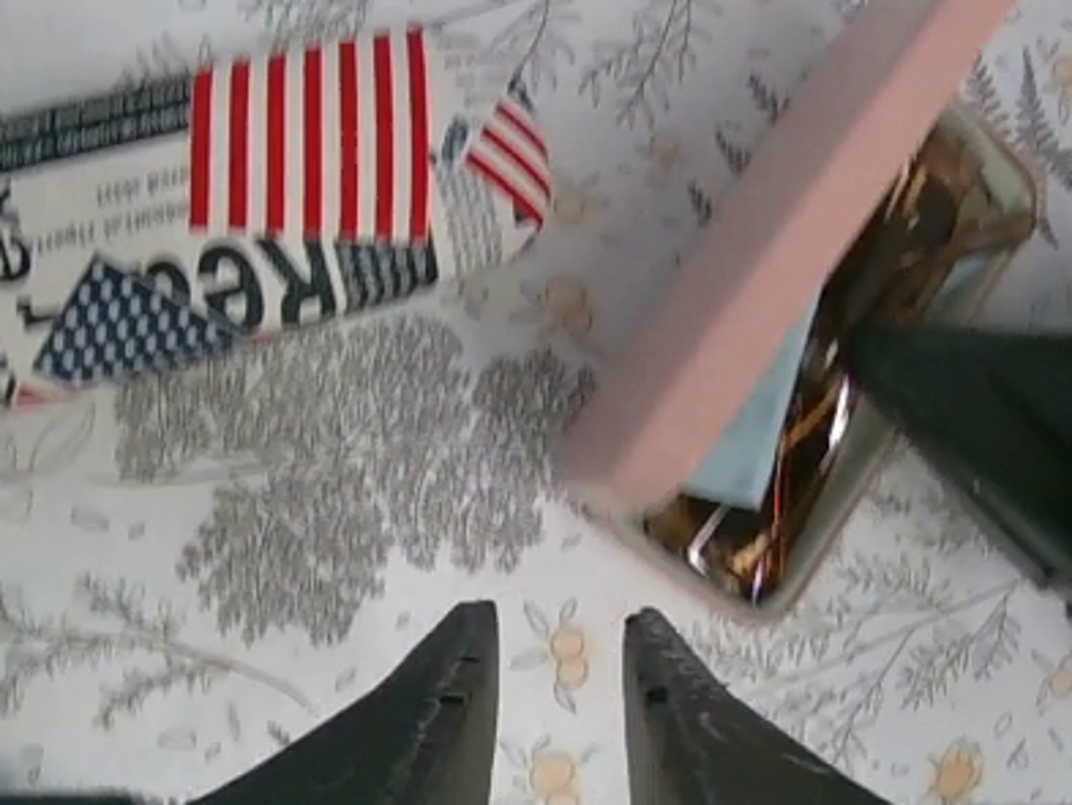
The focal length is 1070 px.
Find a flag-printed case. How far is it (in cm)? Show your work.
Position in the image: (25, 260)
Opposite edges: (156, 83), (225, 350)
Size in pixels = √((225 − 156)² + (350 − 83)²) = 276 px
Physical size ≈ 6.0 cm
Depth = focal length × physical size ÷ size in pixels = 1070 × 6.0 ÷ 276 = 23.3 cm
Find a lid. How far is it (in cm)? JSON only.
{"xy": [890, 72], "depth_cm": 21.0}
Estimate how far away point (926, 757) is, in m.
0.33
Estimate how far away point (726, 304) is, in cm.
20.9
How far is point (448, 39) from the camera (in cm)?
25.2
